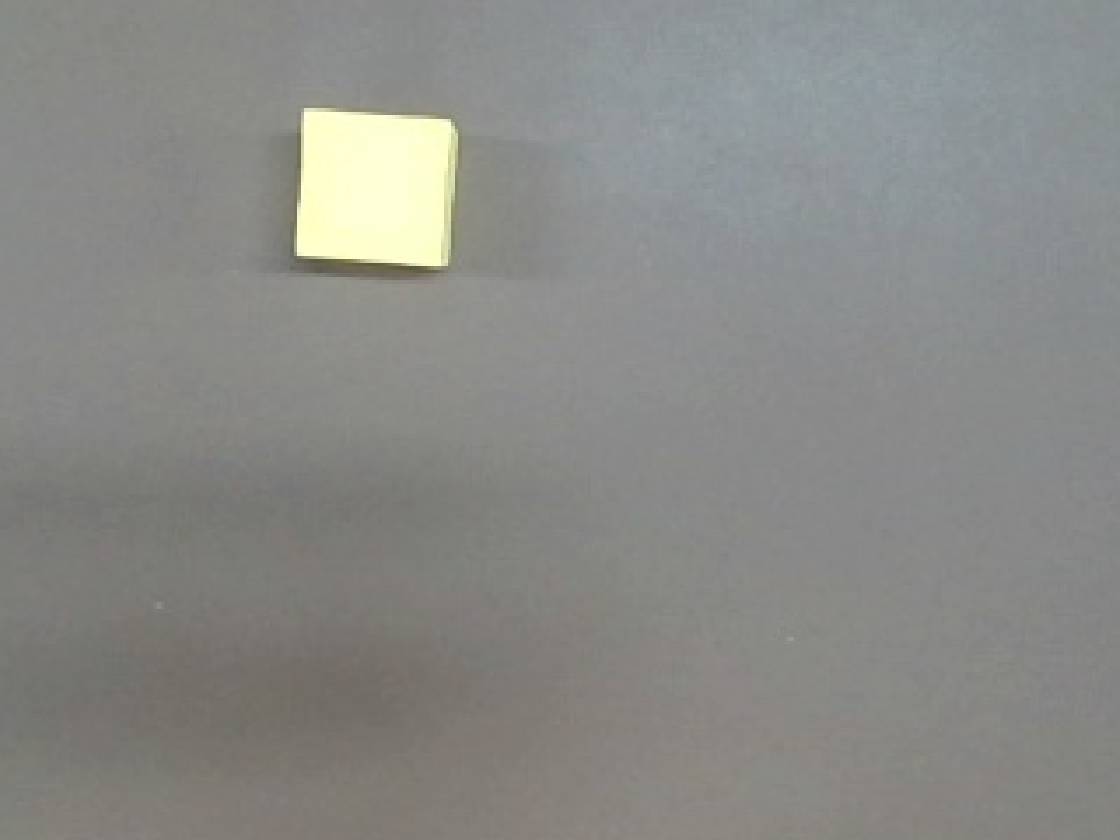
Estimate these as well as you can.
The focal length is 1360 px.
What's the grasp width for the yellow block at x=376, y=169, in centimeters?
About 6.2 centimeters.
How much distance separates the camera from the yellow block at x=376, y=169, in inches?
It's roughly 22.0 inches from the lens.
